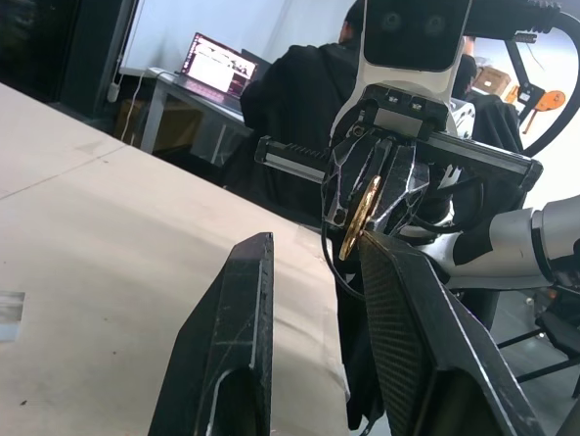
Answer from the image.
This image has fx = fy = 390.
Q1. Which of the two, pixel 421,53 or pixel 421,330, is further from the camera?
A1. Pixel 421,53 is farther.

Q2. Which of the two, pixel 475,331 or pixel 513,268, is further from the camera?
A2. Pixel 513,268 is farther.

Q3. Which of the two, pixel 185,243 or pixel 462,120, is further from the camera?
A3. Pixel 185,243 is farther.

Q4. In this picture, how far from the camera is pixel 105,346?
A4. Its depth is about 27.5 cm.

